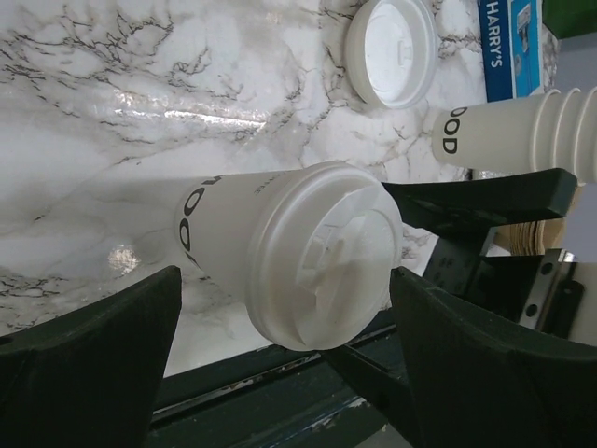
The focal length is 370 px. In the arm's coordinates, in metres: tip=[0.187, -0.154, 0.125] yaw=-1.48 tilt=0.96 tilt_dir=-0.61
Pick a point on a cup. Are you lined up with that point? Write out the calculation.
Cup: at (303, 243)
Where the gripper would land if it went straight down: (285, 274)
Error right in the image ≈ -0.002 m
Error up in the image ≈ 0.016 m
Image right, in the arm's axes = (cos(yaw), sin(yaw)) = (cos(-1.48), sin(-1.48)) = (0.091, -0.996)
Image up, in the arm's axes = (-sin(yaw), cos(yaw)) = (0.996, 0.091)
Move = error right × image right + error up × image up = -0.002 × (0.091, -0.996) + 0.016 × (0.996, 0.091) = (0.016, 0.003) m
Goal = tip + move = (0.187, -0.154) + (0.016, 0.003) = (0.203, -0.151) m
Length of the move = √(0.016² + 0.003²) = 0.016 m
Lined up (within 0.02 m)? 0.016 < 0.02, so yes
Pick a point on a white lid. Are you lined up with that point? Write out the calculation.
White lid: at (390, 50)
Where the gripper would land if it went straight down: (285, 274)
Error right in the image ≈ 0.188 m
Error up in the image ≈ 0.135 m
Image right, in the arm's axes = (cos(yaw), sin(yaw)) = (cos(-1.48), sin(-1.48)) = (0.091, -0.996)
Image up, in the arm's axes = (-sin(yaw), cos(yaw)) = (0.996, 0.091)
Move = error right × image right + error up × image up = 0.188 × (0.091, -0.996) + 0.135 × (0.996, 0.091) = (0.152, -0.175) m
Goal = tip + move = (0.187, -0.154) + (0.152, -0.175) = (0.339, -0.329) m
Length of the move = √(0.152² + (-0.175)²) = 0.232 m
Lined up (within 0.02 m)? 0.232 ≥ 0.02, so no
